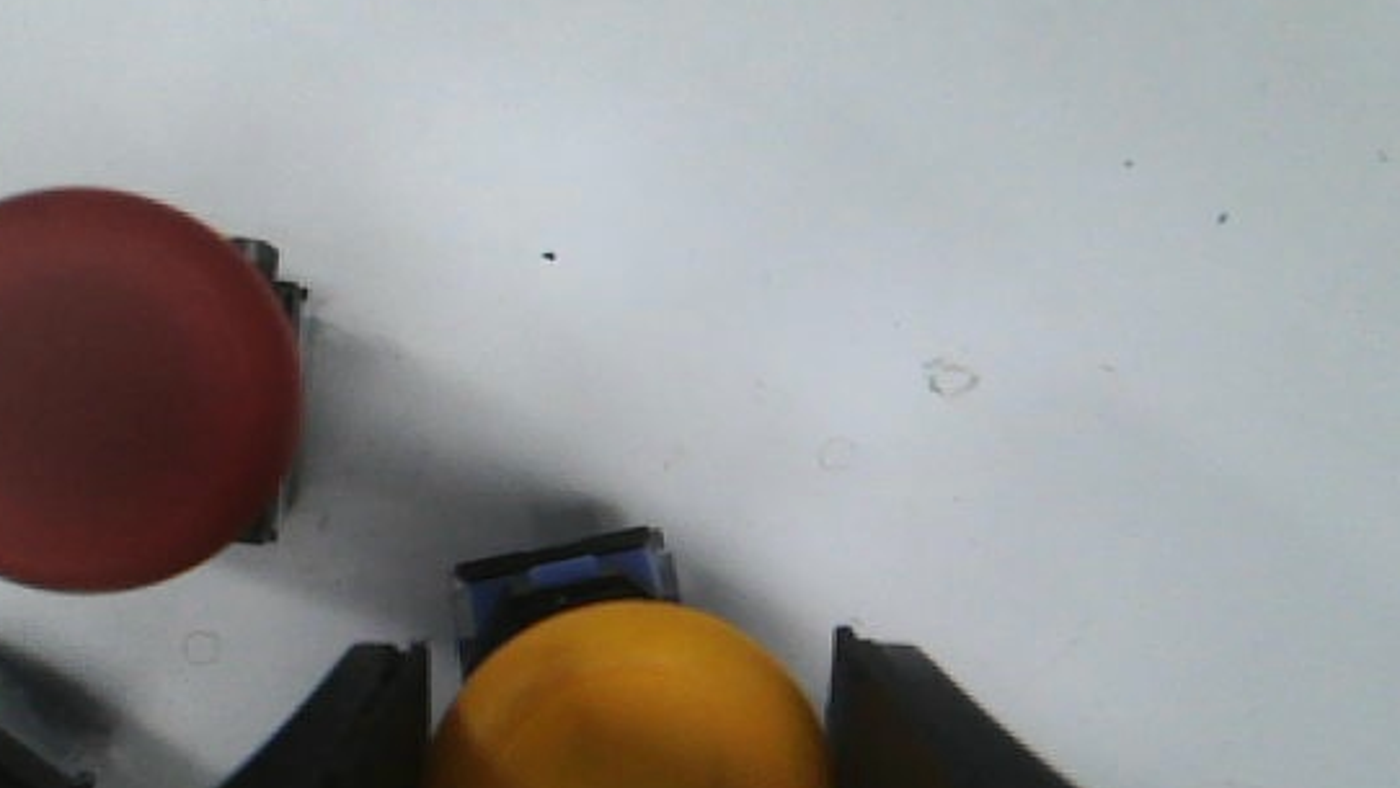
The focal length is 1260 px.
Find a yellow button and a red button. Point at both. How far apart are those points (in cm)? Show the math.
Yellow button: at (631, 760), depth ~ 11.4 cm
Red button: at (86, 368), depth ~ 11.6 cm
Difference in the image plane ~ 6.1 cm
Depth difference = 11.6 - 11.4 = 0.2 cm
Distance = sqrt(difference in the image plane**2 + depth difference**2) = sqrt(6.1**2 + 0.2**2) = 6.1 cm
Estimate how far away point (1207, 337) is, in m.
0.218
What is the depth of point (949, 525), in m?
0.211
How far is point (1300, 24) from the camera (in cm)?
21.9
